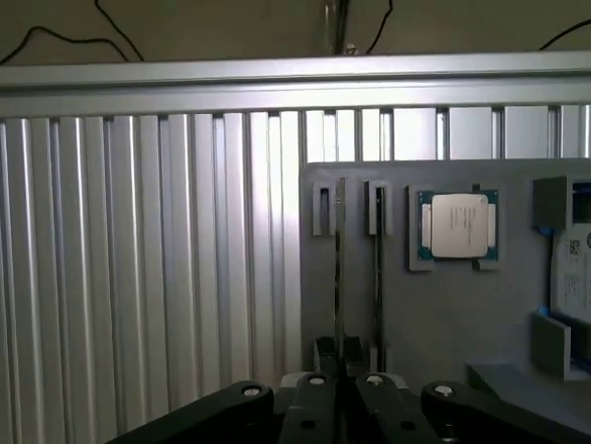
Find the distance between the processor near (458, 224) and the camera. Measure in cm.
26.0 cm.

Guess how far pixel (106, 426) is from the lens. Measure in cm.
29.2 cm.

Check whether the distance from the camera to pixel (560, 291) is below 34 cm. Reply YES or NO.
YES.

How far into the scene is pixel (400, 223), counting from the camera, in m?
0.274 m.

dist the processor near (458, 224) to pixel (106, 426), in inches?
11.5 in.

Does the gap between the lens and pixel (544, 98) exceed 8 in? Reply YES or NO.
YES.

